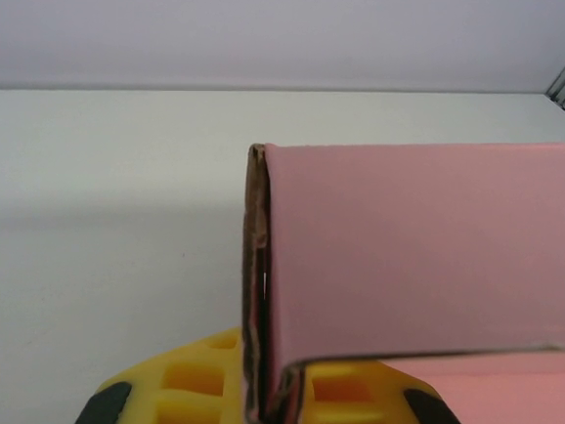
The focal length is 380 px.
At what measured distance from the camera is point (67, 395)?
0.238 m

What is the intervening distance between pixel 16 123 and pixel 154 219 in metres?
0.201

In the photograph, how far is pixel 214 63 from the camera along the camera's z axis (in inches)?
20.21

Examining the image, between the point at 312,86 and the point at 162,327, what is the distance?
429 millimetres

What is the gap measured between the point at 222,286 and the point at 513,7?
602mm

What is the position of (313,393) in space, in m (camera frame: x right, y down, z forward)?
(0.005, 0.031, 0.066)

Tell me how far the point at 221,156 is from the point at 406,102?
308 millimetres

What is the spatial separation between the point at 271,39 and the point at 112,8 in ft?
0.651

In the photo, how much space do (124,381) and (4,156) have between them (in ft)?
1.275

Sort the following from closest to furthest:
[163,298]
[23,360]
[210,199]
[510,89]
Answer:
[23,360]
[163,298]
[210,199]
[510,89]

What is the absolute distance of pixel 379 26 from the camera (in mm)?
540

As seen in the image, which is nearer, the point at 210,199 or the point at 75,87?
the point at 210,199

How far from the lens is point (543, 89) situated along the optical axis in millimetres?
728

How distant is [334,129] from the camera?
19.13 inches

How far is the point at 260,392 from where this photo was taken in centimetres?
6.4

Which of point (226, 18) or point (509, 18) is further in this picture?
point (509, 18)

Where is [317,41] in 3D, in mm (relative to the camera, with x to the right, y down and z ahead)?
(48, -238, 530)

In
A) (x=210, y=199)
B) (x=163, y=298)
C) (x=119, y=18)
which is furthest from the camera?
(x=119, y=18)

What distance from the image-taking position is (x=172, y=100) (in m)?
0.468

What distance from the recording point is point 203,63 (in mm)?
509

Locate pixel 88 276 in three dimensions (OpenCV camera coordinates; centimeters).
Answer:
(-15.1, 5.1, 29.3)

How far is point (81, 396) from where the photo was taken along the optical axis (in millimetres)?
239

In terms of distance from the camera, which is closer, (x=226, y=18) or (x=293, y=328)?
(x=293, y=328)
